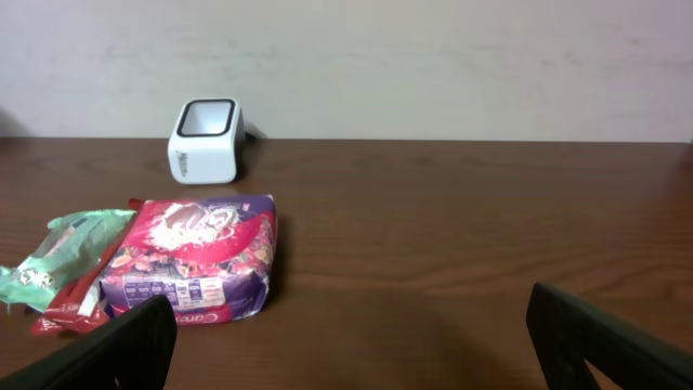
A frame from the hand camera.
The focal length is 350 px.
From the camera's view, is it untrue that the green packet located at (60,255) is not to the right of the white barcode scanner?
no
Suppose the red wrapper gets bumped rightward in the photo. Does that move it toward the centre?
yes
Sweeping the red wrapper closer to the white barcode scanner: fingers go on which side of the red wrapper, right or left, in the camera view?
left
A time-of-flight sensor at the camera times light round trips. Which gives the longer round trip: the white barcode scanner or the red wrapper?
the white barcode scanner
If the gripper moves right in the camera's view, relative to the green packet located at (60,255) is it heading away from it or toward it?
away from it
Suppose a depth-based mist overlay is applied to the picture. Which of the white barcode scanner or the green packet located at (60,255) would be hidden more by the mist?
the white barcode scanner
